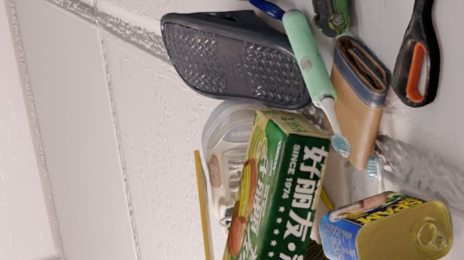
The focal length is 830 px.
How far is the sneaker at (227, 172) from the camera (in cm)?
110.5
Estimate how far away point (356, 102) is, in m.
0.840
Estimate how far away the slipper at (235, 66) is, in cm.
102.9
